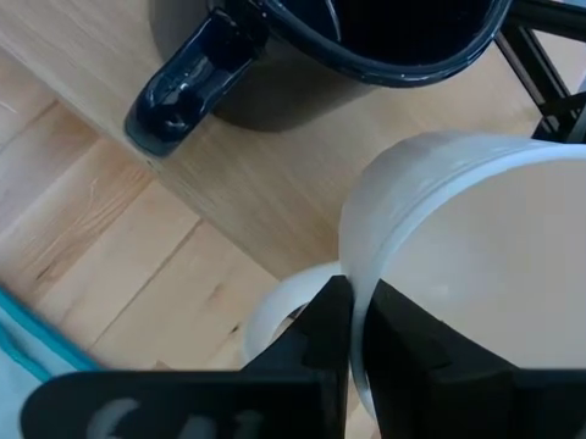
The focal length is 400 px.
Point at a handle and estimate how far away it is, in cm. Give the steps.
Position in the image: (184, 89)
Endpoints: (135, 144), (241, 27)
Apparent size = sqrt((241 - 135)^2 + (144 - 27)^2) = 158 px
Actual size ≈ 4.0 cm
Depth = focal length * actual size / apparent size = 400 * 4.0 / 158 = 10.1 cm
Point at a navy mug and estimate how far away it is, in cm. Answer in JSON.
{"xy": [280, 59], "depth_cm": 9.4}
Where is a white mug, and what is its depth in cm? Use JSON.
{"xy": [532, 235], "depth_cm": 12.8}
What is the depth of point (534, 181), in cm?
11.7
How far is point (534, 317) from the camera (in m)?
0.136
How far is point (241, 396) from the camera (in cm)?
3.5
